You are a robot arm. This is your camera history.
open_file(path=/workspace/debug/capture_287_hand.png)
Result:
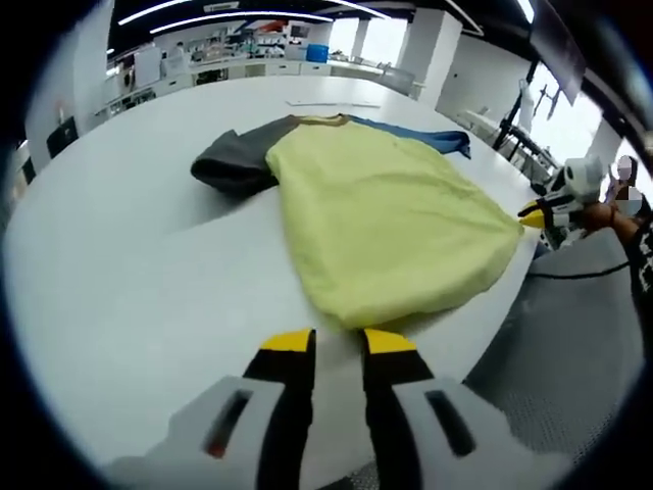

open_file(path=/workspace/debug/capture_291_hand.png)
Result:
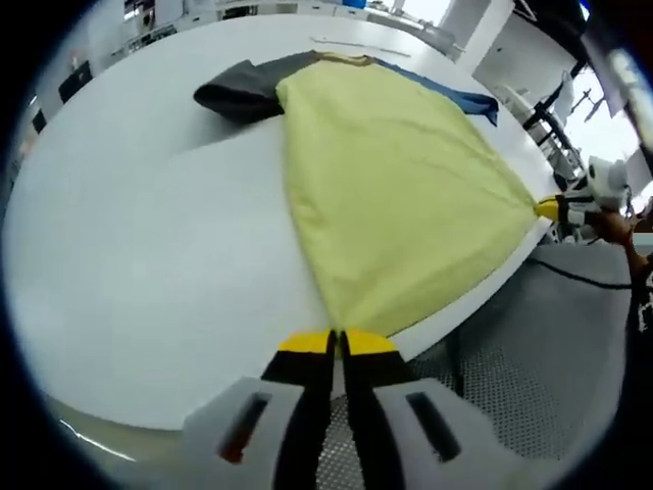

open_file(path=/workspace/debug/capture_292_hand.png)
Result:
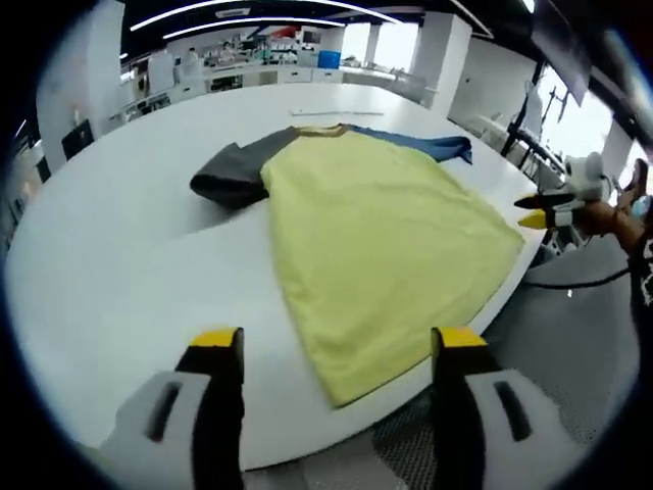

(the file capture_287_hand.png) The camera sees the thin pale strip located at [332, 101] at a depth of 52.2 centimetres.
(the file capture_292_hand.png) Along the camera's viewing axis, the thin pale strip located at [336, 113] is 53.9 centimetres out.
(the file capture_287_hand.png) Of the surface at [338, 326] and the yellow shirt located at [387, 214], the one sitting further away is the yellow shirt located at [387, 214].
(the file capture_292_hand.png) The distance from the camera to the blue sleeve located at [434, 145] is 46.1 centimetres.
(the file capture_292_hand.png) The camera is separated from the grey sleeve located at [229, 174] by 22.8 centimetres.
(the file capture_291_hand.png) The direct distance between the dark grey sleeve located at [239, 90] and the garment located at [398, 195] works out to 18.7 centimetres.
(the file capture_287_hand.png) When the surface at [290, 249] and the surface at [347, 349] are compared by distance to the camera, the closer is the surface at [347, 349].
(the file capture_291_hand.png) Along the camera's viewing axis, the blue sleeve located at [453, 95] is 34.3 centimetres out.
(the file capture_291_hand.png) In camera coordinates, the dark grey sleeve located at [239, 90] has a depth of 15.9 centimetres.
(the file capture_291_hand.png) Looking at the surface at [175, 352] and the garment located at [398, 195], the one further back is the garment located at [398, 195].
